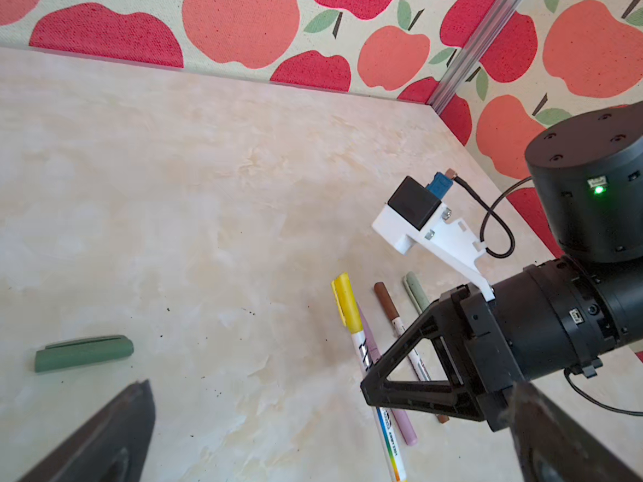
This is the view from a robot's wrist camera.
Input: Which sideways nudge to the stubby dark green plastic cap near (92, 350) is the risky one with the yellow cap near (343, 286) nearby, right or left from the camera's view?
Output: right
Input: Imagine showing someone this image flipped left-to-right; which object would they see farther right, the yellow cap near (343, 286) or the stubby dark green plastic cap near (92, 350)?
Output: the stubby dark green plastic cap
